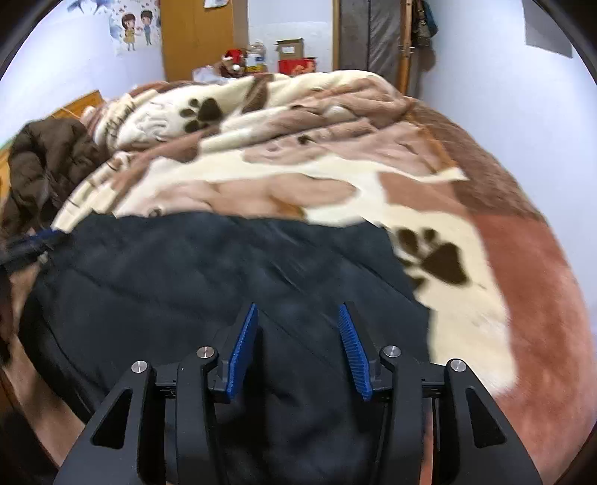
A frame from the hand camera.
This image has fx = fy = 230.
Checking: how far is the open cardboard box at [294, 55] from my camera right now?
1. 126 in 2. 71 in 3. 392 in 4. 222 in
2. 71 in
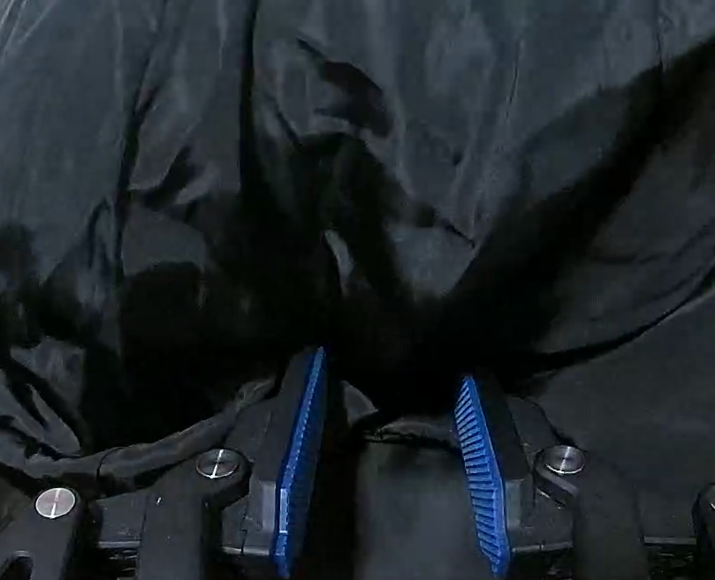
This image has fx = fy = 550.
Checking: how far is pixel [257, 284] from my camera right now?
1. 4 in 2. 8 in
1. 4 in
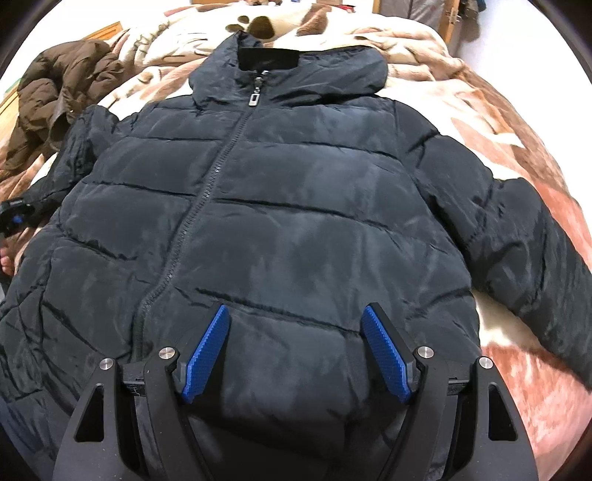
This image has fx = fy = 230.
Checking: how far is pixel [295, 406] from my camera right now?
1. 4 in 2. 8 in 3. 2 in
1. 4 in
